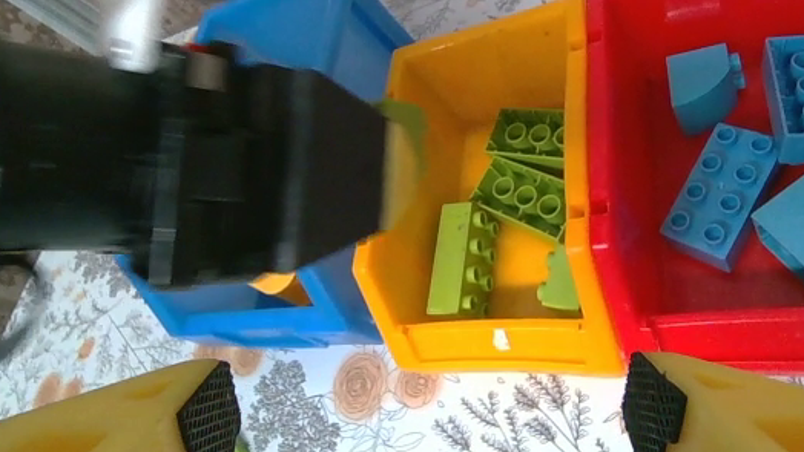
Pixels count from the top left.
Prompt: To help a person at the camera spot the green brick at [461, 285], should I tell them it's right or left of the small blue brick at [734, 170]?
Response: Left.

Prompt: In a y-up frame laid over the photo, is the y component of the offset vector from the small blue brick at [734, 170] toward the green brick at [461, 285] negative or positive?
Response: Negative.

Prompt: Imagine a barrier running down the left edge of the frame. Which would be nearer to it sideways, the small blue brick at [734, 170] or the green brick at [461, 285]?
Response: The green brick.

